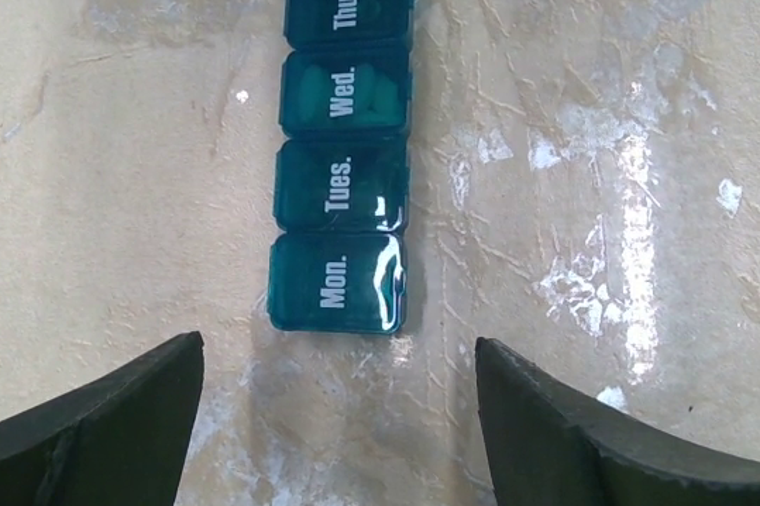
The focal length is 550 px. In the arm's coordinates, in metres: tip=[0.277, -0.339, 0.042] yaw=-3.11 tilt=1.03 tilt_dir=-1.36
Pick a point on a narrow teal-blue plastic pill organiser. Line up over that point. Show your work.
Narrow teal-blue plastic pill organiser: at (341, 171)
Spot straight below the gripper: (365, 354)
Offset right in the picture ≈ -0.002 m
Offset up in the picture ≈ 0.053 m
Picture right, in the arm's axes = (cos(yaw), sin(yaw)) = (cos(-3.11), sin(-3.11)) = (-1.000, -0.032)
Picture up, in the arm's axes = (-sin(yaw), cos(yaw)) = (0.032, -1.000)
Move = offset right × picture right + offset up × picture up = -0.002 × (-1.000, -0.032) + 0.053 × (0.032, -1.000) = (0.004, -0.053) m
New position = tip + move = (0.277, -0.339) + (0.004, -0.053) = (0.281, -0.392) m
Distance to move = √(0.004² + (-0.053)²) = 0.053 m
Already lined up (within 0.02 m)? 0.053 ≥ 0.02, so no
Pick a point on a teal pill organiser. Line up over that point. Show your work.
Teal pill organiser: at (333, 281)
Spot straight below the gripper: (365, 354)
Offset right in the picture ≈ -0.004 m
Offset up in the picture ≈ 0.020 m
Picture right, in the arm's axes = (cos(yaw), sin(yaw)) = (cos(-3.11), sin(-3.11)) = (-1.000, -0.032)
Picture up, in the arm's axes = (-sin(yaw), cos(yaw)) = (0.032, -1.000)
Move = offset right × picture right + offset up × picture up = -0.004 × (-1.000, -0.032) + 0.020 × (0.032, -1.000) = (0.005, -0.020) m
New position = tip + move = (0.277, -0.339) + (0.005, -0.020) = (0.282, -0.359) m
Distance to move = √(0.005² + (-0.020)²) = 0.021 m
Already lined up (within 0.02 m)? 0.021 ≥ 0.02, so no
